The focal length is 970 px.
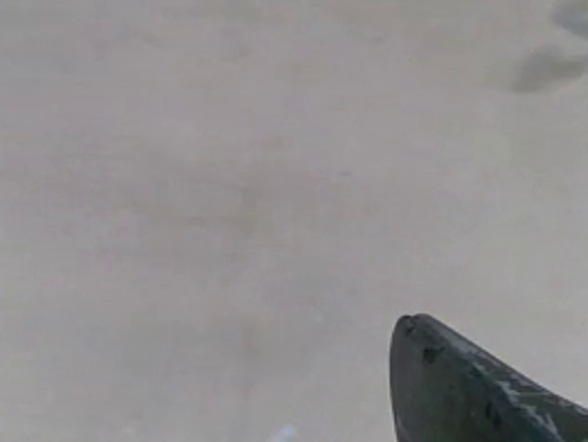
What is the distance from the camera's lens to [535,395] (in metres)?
0.114

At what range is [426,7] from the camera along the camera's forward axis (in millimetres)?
321

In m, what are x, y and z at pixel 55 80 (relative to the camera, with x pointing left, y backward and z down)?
(0.069, -0.273, -0.041)

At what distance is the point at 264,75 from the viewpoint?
0.979 ft

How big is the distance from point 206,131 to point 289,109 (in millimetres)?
28

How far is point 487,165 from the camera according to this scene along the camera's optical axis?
0.329 meters

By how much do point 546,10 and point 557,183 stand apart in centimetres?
5.9

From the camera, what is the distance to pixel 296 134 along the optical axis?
30.2cm

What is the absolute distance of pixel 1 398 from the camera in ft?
0.872

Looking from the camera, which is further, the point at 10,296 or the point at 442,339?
the point at 10,296

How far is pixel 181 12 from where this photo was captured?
28.8 centimetres

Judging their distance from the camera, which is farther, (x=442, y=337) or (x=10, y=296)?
(x=10, y=296)

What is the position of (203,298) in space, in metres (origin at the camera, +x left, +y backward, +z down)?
(0.028, -0.290, 0.023)

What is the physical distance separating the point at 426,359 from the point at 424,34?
206 millimetres

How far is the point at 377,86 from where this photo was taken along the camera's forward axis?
0.313 metres

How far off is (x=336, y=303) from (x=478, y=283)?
5.1cm

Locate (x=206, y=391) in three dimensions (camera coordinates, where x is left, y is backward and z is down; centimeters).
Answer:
(2.7, -29.0, 5.0)

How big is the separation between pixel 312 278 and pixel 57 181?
8.4 cm

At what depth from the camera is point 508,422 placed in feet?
0.338

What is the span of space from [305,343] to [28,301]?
0.086m
